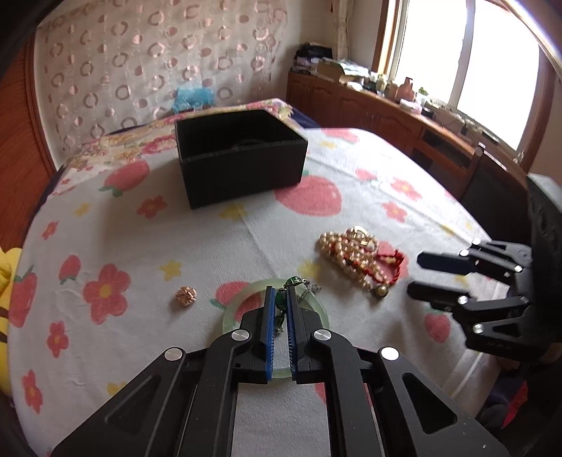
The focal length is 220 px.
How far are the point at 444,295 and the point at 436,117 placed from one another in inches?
64.38

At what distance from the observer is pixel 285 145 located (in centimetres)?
19.5

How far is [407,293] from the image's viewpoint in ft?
0.494

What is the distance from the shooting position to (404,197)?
0.858ft

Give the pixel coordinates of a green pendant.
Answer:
(285, 287)

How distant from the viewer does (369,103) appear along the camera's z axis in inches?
47.13

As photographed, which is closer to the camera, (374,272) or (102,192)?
(374,272)

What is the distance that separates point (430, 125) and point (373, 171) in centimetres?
108.8

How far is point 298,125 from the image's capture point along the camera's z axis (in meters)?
1.093

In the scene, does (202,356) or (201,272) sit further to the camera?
(201,272)

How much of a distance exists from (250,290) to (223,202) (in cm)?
10.3

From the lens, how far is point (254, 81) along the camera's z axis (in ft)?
5.457

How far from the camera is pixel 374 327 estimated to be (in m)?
0.144

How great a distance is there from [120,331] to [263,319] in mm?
120

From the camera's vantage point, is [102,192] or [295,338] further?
[102,192]

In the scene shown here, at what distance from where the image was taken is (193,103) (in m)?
1.504

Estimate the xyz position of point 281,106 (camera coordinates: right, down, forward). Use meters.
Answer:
(0.005, -0.853, 1.208)

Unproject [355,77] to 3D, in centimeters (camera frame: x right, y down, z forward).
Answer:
(60.2, -131.0, 131.0)
